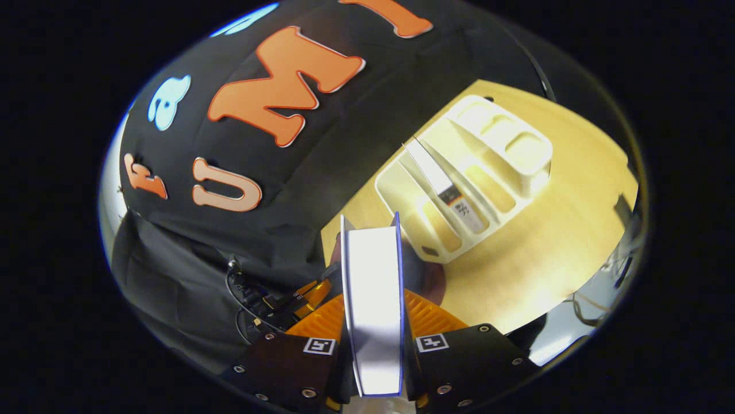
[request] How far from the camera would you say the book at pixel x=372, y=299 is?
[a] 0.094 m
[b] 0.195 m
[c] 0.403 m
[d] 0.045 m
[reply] a
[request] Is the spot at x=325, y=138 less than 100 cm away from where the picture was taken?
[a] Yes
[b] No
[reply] a
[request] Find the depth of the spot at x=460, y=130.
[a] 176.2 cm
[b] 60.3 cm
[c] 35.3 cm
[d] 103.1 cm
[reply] c
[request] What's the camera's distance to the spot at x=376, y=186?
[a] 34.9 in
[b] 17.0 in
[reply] b
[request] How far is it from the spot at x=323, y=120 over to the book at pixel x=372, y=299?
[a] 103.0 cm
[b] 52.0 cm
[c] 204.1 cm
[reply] b
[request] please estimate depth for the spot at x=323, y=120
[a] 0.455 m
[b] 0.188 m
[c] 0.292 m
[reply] a
